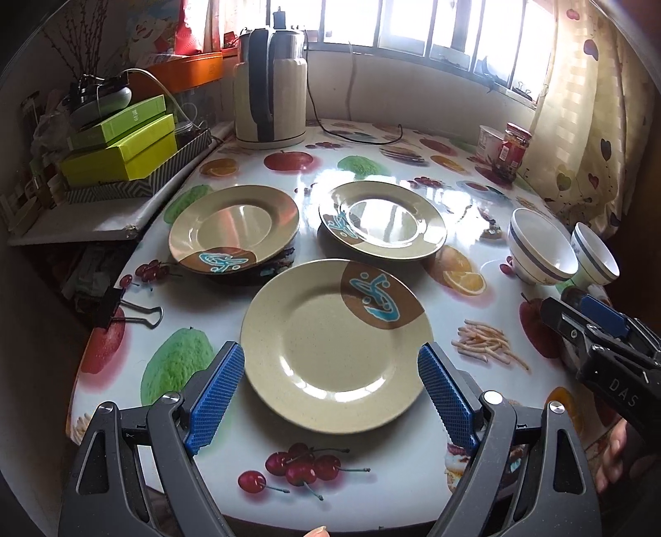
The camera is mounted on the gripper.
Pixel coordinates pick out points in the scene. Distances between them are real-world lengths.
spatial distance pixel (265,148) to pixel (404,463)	20 inches
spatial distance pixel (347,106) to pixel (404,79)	7 inches
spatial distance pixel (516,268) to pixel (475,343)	5 inches
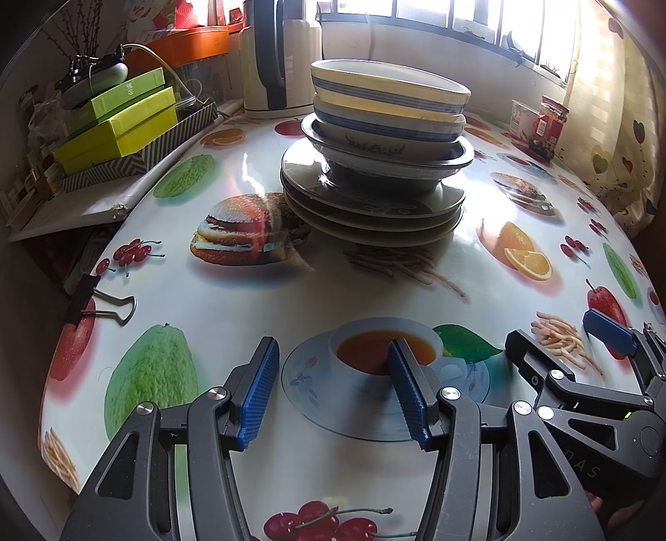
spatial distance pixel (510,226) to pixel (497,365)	6 inches
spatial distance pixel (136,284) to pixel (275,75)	12 inches
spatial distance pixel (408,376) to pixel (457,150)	6 inches
